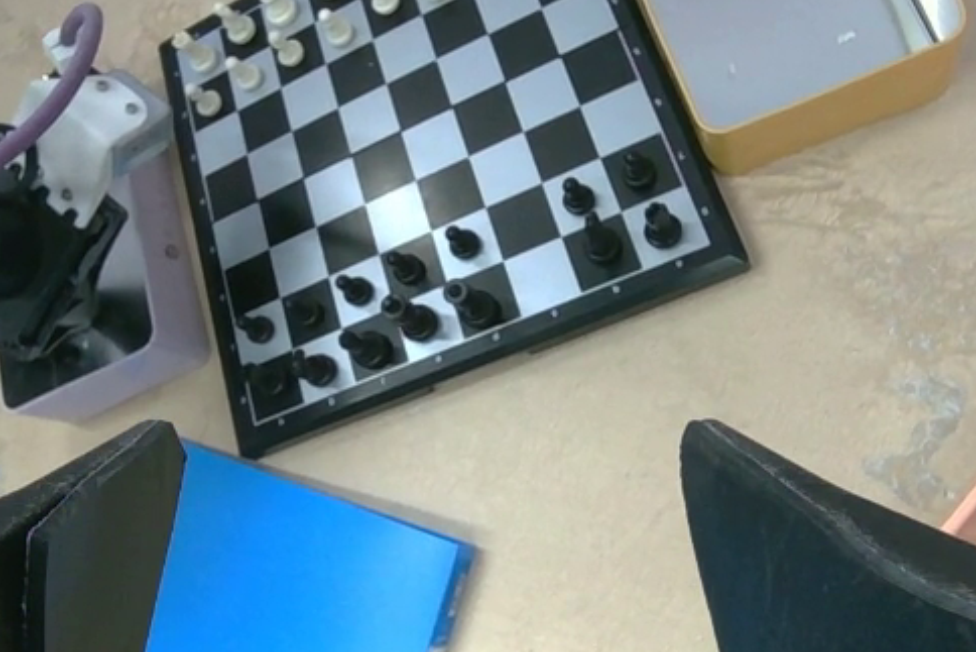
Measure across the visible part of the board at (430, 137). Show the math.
Physical size ≈ 27.9 cm
Edges: (195, 227), (659, 51)
Apparent size = √((659 − 195)² + (227 − 51)²) = 496 px
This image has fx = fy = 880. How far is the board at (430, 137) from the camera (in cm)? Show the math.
Depth = focal length × physical size ÷ apparent size = 880 × 27.9 ÷ 496 = 49.5 cm
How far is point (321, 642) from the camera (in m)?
0.441
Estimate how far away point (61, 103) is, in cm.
38.1
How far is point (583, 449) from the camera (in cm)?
42.7
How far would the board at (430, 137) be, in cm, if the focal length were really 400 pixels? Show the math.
Depth = focal length × physical size ÷ apparent size = 400 × 27.9 ÷ 496 = 22.5 cm
